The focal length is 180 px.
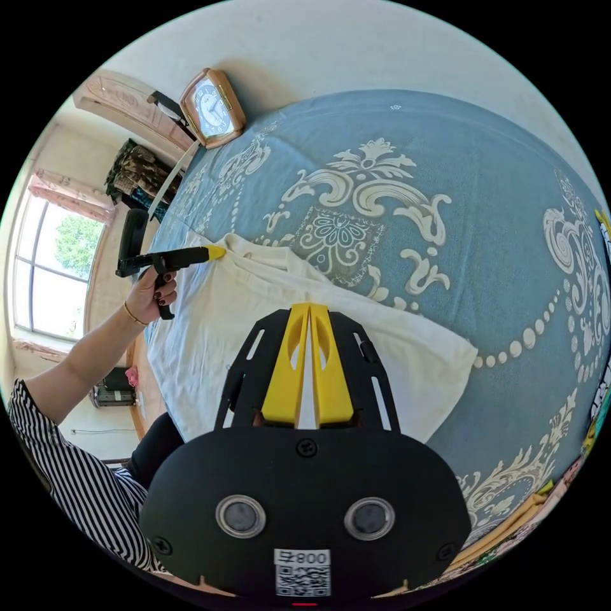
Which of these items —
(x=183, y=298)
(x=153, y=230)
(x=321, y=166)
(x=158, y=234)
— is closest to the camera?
(x=321, y=166)

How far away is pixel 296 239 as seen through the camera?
0.267 m

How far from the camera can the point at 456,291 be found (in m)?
0.151

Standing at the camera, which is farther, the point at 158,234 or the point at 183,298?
the point at 158,234

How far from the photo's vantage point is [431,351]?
0.154 metres

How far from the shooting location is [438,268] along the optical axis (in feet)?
0.539

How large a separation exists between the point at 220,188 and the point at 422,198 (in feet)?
1.852

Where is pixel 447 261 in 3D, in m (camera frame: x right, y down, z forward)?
(0.162, -0.054, 0.160)

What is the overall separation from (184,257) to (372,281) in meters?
0.317

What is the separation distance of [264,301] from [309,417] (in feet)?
0.575

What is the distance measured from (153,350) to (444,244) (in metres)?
0.743

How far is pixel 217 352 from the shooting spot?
0.300 metres

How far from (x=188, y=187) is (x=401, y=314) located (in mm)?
1081

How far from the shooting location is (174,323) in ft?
1.295

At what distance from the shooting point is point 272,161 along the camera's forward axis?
0.350 meters

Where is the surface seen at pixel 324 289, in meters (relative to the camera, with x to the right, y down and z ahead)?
(0.024, -0.023, 0.209)

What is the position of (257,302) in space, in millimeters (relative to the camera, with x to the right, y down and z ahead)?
(-74, -11, 273)

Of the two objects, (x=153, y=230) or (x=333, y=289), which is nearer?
(x=333, y=289)

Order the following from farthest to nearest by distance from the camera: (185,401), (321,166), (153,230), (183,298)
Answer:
1. (153,230)
2. (183,298)
3. (185,401)
4. (321,166)

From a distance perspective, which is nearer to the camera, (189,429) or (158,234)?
(189,429)

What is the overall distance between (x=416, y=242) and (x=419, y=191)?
85 millimetres

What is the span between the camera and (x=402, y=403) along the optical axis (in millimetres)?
158

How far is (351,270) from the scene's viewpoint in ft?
0.714
